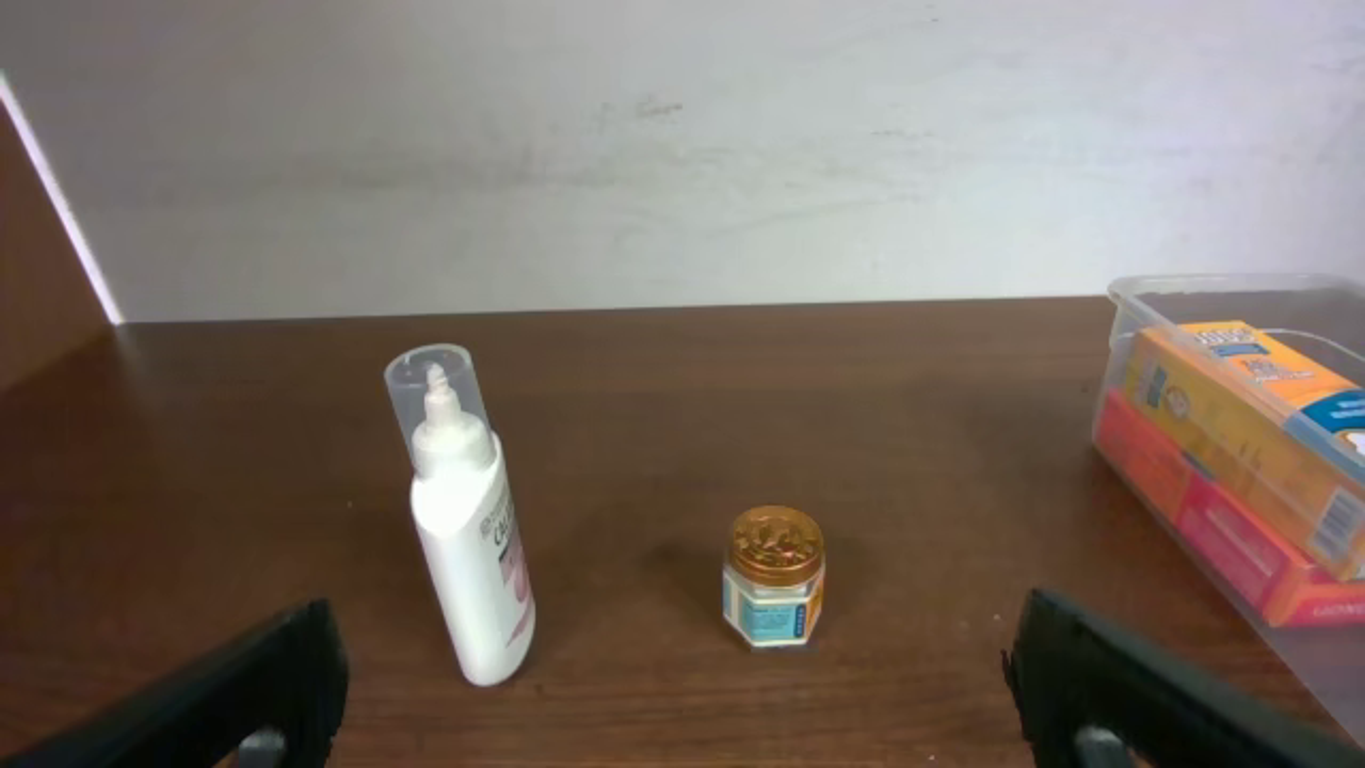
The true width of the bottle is three centimetres.
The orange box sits twenty-nine centimetres from the camera.
